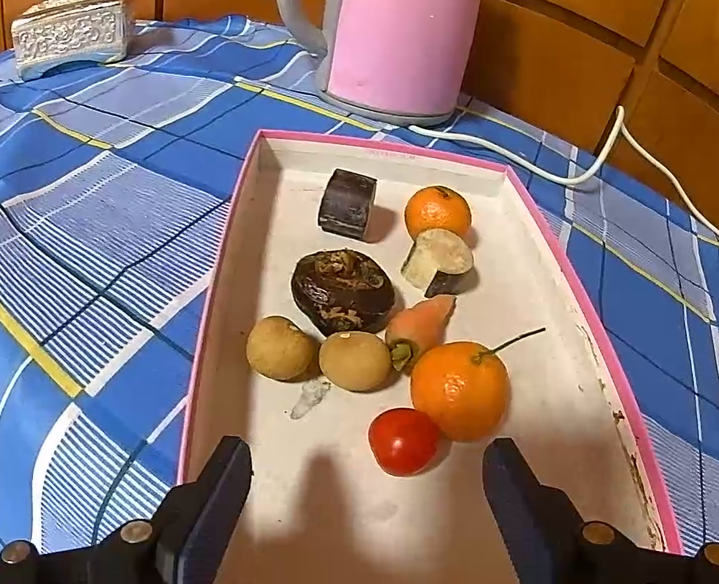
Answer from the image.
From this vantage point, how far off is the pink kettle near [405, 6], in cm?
31.5cm.
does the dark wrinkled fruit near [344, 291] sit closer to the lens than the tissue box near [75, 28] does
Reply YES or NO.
YES.
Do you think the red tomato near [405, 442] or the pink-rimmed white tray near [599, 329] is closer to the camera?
The red tomato.
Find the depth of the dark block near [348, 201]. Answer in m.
0.239m.
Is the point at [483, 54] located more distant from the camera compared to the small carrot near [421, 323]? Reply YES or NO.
YES.
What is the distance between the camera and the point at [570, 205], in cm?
35.9cm.
